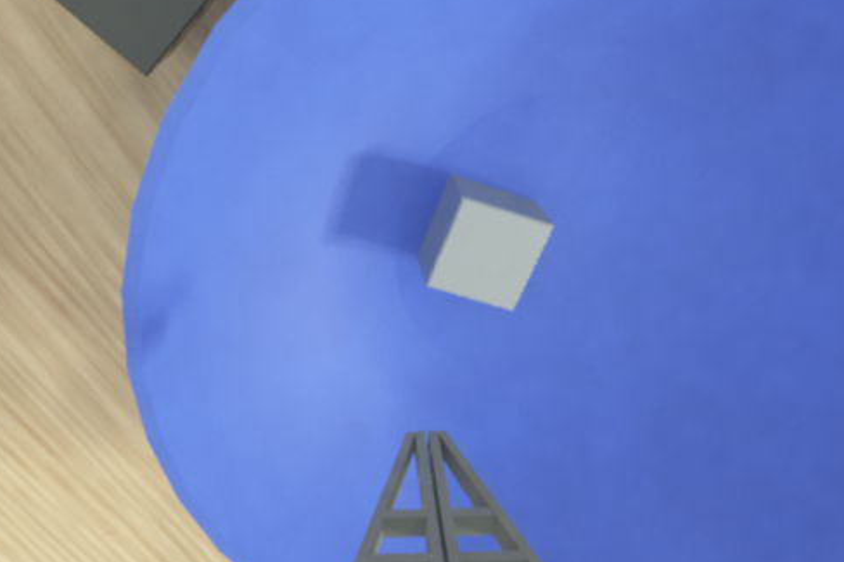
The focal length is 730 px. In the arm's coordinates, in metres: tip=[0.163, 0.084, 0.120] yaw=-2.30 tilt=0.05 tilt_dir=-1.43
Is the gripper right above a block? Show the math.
Block: at (483, 242)
Where the gripper would land: (393, 284)
Error right in the picture: about 0.018 m
Error up in the picture: about 0.017 m
Picture right, in the arm's axes = (cos(yaw), sin(yaw)) = (cos(-2.30), sin(-2.30)) = (-0.666, -0.746)
Picture up, in the arm's axes = (-sin(yaw), cos(yaw)) = (0.746, -0.666)
Move = error right * picture right + error up * picture up = 0.018 * (-0.666, -0.746) + 0.017 * (0.746, -0.666) = (0.001, -0.025) m
New position = tip + move = (0.163, 0.084) + (0.001, -0.025) = (0.164, 0.059) m
Length of the move = sqrt(0.001^2 + (-0.025)^2) = 0.025 m
Lined up (within 0.02 m)? 0.025 >= 0.02, so no
